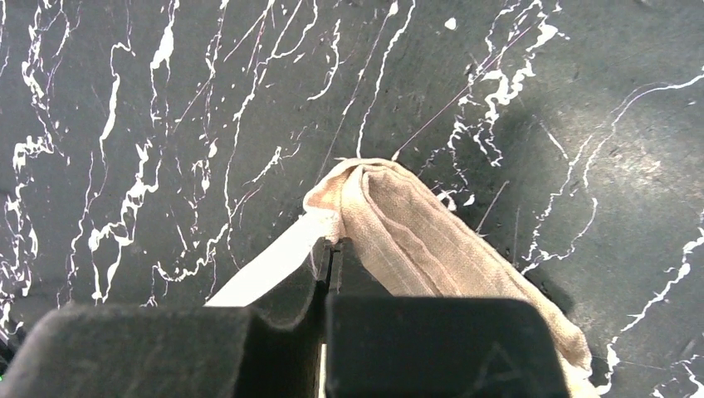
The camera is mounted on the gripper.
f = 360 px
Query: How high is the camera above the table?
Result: Approx. 16.5 centimeters.
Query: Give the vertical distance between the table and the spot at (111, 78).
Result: Approx. 0.0 centimeters.
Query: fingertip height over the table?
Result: Approx. 3.7 centimeters.
